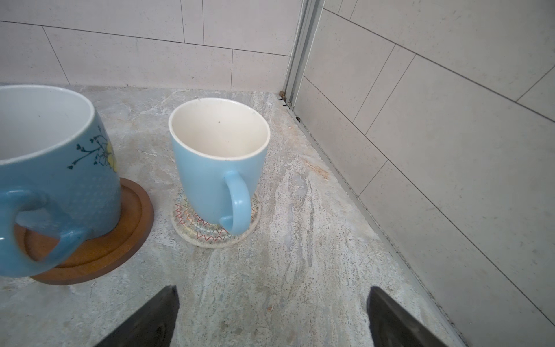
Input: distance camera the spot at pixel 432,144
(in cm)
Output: 25.6
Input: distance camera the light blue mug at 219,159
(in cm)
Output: 13.8
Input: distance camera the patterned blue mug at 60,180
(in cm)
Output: 12.3
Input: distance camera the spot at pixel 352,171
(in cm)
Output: 38.1
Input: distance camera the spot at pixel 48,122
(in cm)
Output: 15.5
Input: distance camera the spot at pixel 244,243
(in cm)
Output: 22.2
